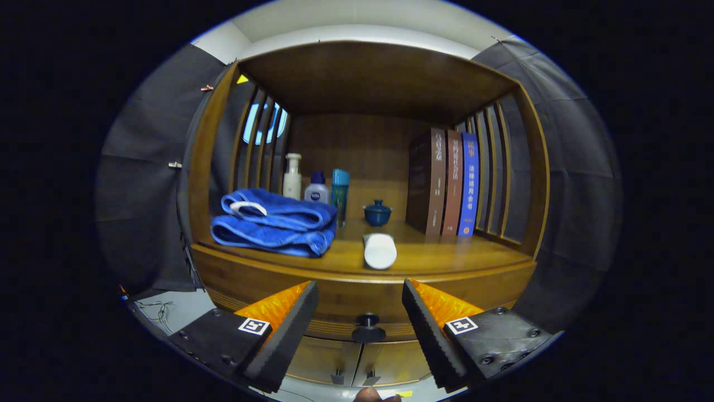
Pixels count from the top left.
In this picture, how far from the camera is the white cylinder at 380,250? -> 19.2 centimeters
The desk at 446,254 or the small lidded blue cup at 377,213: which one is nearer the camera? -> The desk
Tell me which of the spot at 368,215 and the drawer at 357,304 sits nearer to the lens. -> The drawer at 357,304
